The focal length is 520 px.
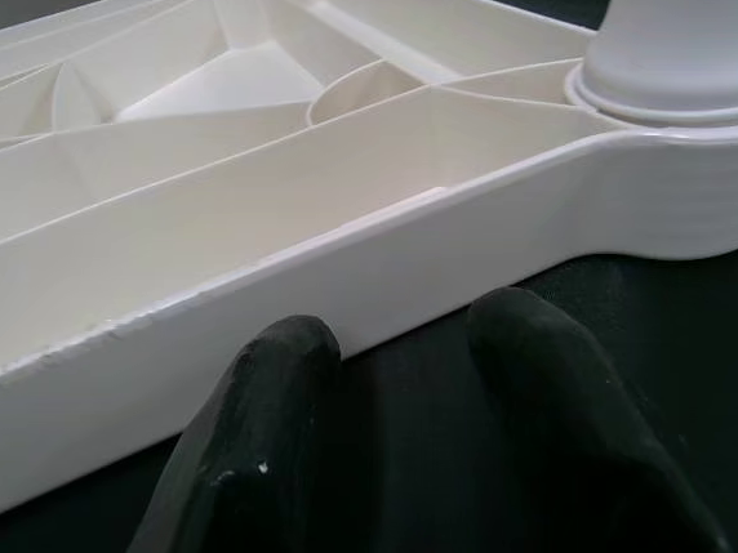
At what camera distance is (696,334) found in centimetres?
10.7

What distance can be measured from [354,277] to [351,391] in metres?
0.025

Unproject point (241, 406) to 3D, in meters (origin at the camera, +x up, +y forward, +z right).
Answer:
(-0.016, 0.064, -0.016)

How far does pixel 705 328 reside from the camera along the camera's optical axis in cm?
11.1

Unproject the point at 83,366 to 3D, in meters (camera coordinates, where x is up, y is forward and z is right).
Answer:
(-0.015, 0.084, -0.047)

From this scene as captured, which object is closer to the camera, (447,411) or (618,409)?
(618,409)

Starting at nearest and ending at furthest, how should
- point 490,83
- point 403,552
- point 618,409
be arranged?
1. point 618,409
2. point 403,552
3. point 490,83

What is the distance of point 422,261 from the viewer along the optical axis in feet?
0.331

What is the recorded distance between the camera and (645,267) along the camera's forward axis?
0.115m

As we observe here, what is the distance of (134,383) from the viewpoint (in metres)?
0.088

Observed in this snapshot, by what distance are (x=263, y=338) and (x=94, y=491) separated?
0.175 ft

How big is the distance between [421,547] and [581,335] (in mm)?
43

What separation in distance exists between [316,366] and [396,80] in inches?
4.89

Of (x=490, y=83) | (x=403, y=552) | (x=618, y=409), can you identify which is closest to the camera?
(x=618, y=409)

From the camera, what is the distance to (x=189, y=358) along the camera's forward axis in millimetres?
89

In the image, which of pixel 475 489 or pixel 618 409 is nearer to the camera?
pixel 618 409

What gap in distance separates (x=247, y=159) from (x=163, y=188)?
0.020 m

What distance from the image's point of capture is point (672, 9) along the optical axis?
3.80 inches

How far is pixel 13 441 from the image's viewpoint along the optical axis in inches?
3.46

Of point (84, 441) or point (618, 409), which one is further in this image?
point (84, 441)

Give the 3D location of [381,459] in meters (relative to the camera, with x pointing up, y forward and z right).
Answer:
(-0.034, 0.095, 0.002)

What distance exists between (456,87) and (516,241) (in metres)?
0.053

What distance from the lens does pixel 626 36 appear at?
10.5 centimetres
